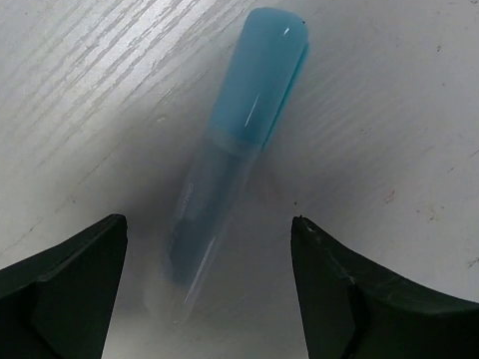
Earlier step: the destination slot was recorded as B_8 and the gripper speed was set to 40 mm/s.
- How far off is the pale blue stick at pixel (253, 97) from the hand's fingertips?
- approx 52 millimeters
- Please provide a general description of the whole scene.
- A slender object with a blue upper part and a translucent, bluish lower part lies diagonally on a pale, worn surface with streaks and small marks. Two dark gripper fingers extend into view from the lower left and lower right, with the object lying between and beyond them.
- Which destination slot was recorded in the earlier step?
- Slot B_8.
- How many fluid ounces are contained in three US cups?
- Three US cups contain 24 US fluid ounces.
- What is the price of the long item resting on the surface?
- The photo cannot show its price.
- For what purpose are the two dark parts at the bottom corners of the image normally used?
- They are normally used to grasp and hold objects.
